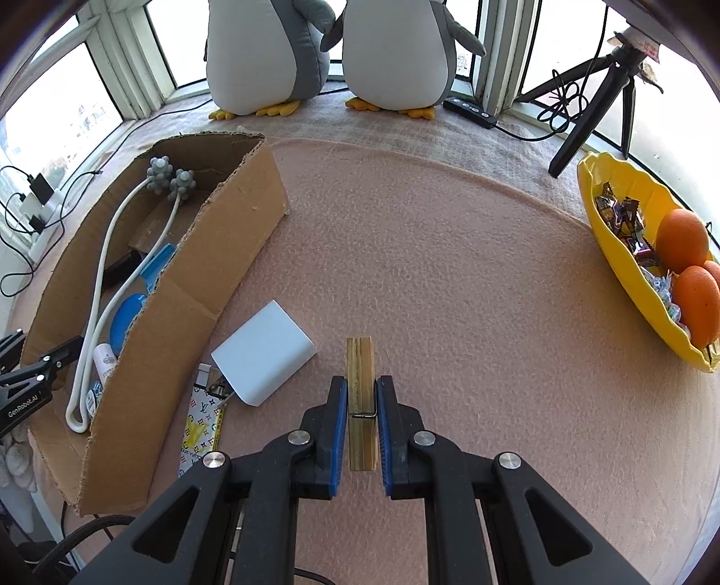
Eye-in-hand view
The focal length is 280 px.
the depth at the wooden clothespin located at <360, 365>?
12.0 cm.

the cardboard box located at <180, 315> further from lens than point <391, 272>
Yes or no?
No.

which one closer to camera, the white box located at <263, 359> or point <280, 269>?
The white box located at <263, 359>.

is the patterned lighter located at <201, 425> behind point <337, 401> depth-wise
Yes or no?
Yes.

